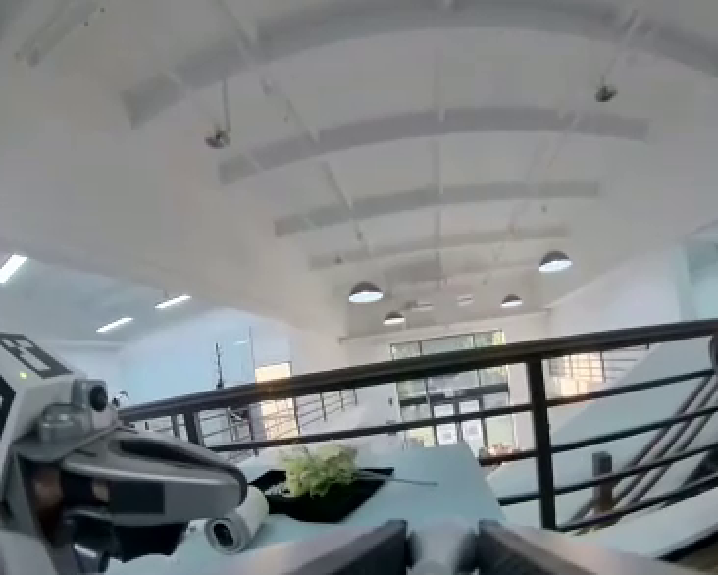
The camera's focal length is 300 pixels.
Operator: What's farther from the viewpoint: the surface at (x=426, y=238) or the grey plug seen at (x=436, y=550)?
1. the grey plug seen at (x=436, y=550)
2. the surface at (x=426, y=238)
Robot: 2. the surface at (x=426, y=238)
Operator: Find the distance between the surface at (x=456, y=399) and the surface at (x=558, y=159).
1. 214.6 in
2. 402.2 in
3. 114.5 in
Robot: 1. 214.6 in
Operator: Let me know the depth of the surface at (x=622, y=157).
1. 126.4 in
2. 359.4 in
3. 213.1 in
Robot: 1. 126.4 in
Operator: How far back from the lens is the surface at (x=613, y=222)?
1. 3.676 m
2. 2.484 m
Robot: 1. 3.676 m
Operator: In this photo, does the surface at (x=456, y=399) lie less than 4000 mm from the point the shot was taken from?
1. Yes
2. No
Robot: 2. No
